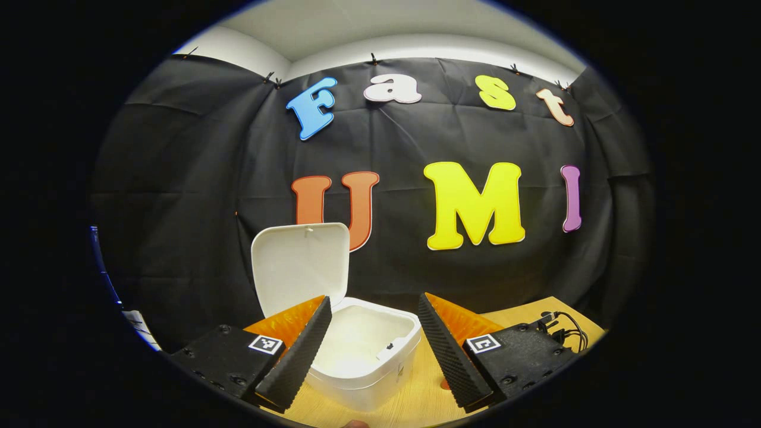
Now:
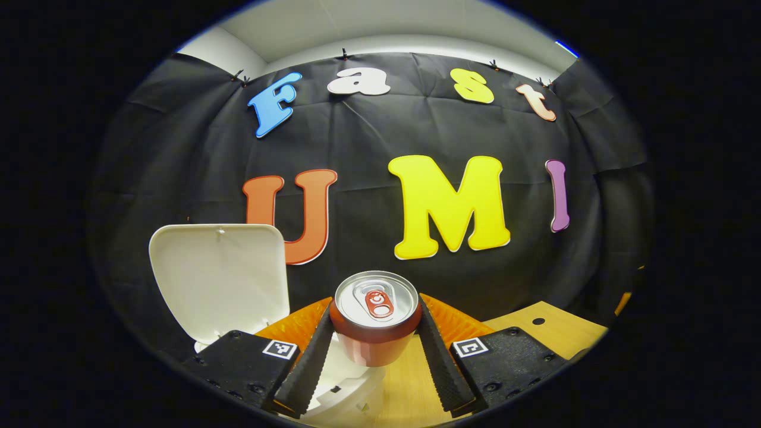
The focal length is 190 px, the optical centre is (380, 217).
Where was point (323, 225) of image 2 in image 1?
[367, 220]
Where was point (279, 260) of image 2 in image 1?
[345, 252]
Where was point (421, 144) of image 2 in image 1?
[451, 151]
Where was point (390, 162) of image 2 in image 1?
[425, 167]
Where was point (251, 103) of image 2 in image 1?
[289, 106]
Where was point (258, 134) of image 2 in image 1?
[302, 137]
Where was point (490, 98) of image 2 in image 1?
[512, 105]
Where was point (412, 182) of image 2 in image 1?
[443, 185]
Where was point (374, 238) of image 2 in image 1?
[410, 231]
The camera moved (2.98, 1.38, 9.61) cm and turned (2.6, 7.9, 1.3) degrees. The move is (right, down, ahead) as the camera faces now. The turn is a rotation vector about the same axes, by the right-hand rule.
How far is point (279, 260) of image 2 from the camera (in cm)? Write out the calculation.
Same point in image 1: (345, 252)
Lens distortion: too large to triangulate
Depth by eye: about 23.8 cm
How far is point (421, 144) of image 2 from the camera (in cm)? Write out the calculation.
Same point in image 1: (451, 151)
Lens distortion: too large to triangulate
Depth by eye: about 51.6 cm
